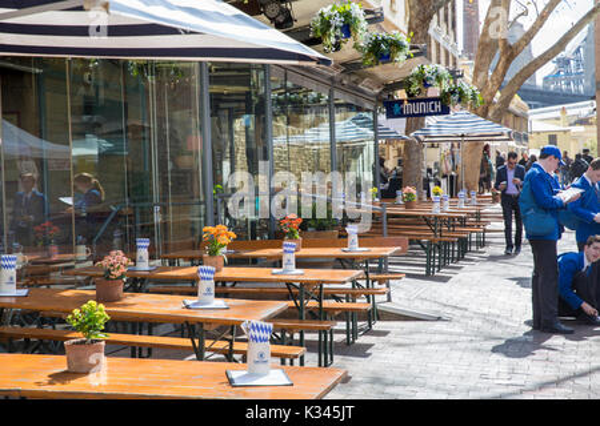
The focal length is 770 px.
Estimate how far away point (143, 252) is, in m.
7.25
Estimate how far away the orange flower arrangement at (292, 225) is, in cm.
861.7
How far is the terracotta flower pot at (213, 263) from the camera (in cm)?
682.8
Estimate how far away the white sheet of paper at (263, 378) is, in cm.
348.0
